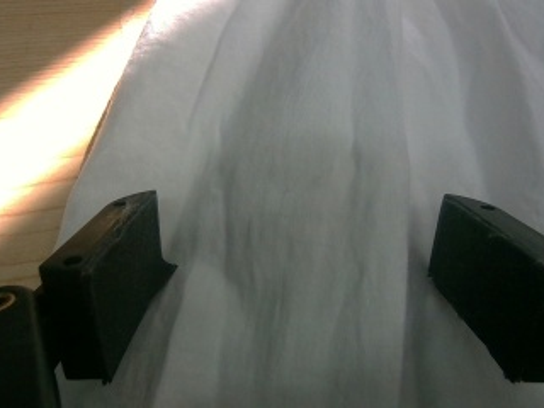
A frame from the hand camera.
From the look of it, the surface at (121, 19) is 16.8 centimeters from the camera.
Checking the surface at (296, 218) against the surface at (77, 94), the one with less depth is the surface at (296, 218).
A straight line from the surface at (296, 218) to the surface at (294, 281) would be 2.1 centimeters long.
Measured from the camera, the surface at (284, 306) is 9.8 centimeters away.
Between the surface at (121, 19) and the surface at (254, 381), the distance is 16.4 centimeters.
The surface at (43, 167) appears at a camera distance of 13.2 centimeters.
Between the surface at (77, 94) and the surface at (43, 167), the distance is 3.5 centimeters.
